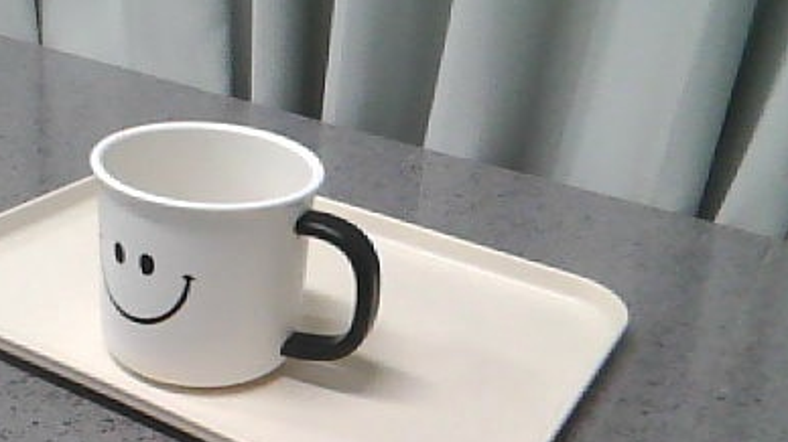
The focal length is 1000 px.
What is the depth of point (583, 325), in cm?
48.9
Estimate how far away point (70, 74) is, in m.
0.80
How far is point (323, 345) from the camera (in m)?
0.41
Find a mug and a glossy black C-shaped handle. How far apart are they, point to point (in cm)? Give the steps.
Mug: at (208, 217), depth ≈ 36.5 cm
Glossy black C-shaped handle: at (315, 224), depth ≈ 38.7 cm
Difference across the image ≈ 4.0 cm
Depth difference = 38.7 - 36.5 = 2.2 cm
Distance = √(difference across the image² + depth difference²) = √(4.0² + 2.2²) = 4.6 cm
